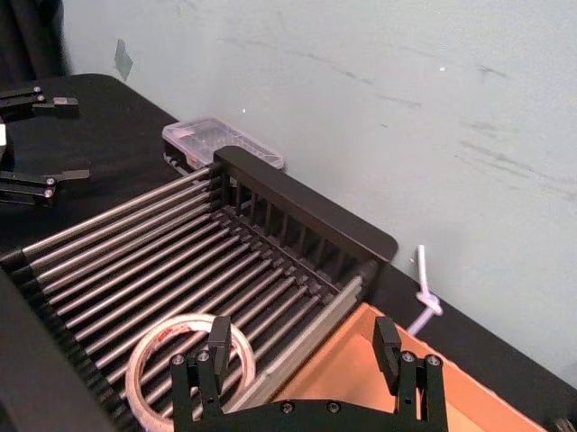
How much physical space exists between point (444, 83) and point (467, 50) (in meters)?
0.029

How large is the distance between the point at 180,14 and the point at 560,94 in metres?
0.484

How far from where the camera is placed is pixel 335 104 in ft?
1.267

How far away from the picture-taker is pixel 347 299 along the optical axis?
27.0 cm

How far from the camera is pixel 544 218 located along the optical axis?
0.287m

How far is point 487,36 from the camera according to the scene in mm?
266

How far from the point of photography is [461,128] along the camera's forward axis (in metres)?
0.305

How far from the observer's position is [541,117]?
26.2cm

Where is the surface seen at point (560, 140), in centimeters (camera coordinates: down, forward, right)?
(-6.0, 26.0, 19.9)

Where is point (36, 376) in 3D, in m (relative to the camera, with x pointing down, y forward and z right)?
(0.082, 0.186, -0.134)

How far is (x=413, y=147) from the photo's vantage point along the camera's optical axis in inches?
13.51

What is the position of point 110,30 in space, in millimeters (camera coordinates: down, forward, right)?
(-367, 673, -345)

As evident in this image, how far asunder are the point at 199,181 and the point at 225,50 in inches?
8.24

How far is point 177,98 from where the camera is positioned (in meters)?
0.603

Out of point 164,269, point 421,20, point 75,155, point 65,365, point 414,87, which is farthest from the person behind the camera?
point 75,155

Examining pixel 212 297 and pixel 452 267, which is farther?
pixel 452 267

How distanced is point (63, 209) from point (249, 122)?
25.6 centimetres

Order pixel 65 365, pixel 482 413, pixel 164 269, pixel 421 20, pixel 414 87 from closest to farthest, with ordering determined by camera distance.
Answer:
pixel 65 365
pixel 482 413
pixel 421 20
pixel 414 87
pixel 164 269

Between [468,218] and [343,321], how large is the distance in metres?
0.154

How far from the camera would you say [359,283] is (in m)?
0.280

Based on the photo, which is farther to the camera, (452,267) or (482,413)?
(452,267)

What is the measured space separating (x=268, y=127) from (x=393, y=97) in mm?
189

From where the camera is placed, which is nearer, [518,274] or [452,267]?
[518,274]
